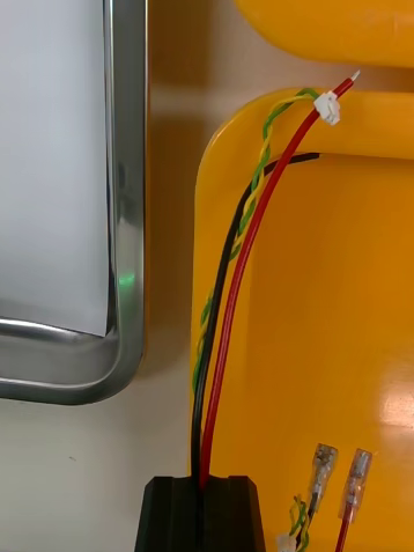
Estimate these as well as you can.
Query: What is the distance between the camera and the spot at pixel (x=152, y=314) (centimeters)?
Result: 21.5
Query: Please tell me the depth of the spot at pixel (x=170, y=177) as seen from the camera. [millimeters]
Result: 188
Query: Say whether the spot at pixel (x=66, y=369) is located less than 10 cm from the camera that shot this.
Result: No
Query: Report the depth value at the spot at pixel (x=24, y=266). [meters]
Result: 0.207
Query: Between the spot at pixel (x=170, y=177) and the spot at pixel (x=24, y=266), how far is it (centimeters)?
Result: 7.9
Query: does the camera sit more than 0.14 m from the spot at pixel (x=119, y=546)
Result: Yes
